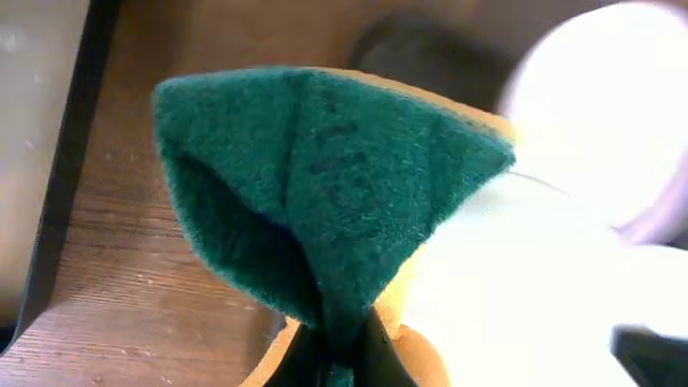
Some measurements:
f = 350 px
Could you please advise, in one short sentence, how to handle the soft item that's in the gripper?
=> Keep a steady grip on its pinched part, as the rest is floppy and may swing or catch on things nearby.
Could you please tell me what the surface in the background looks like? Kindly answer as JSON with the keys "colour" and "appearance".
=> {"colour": "brown", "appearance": "wood-like"}
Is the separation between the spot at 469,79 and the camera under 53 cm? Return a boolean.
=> True
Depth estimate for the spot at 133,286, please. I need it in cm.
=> 21.3 cm.
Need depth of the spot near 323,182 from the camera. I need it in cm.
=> 7.6 cm.
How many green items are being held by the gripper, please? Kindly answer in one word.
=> One
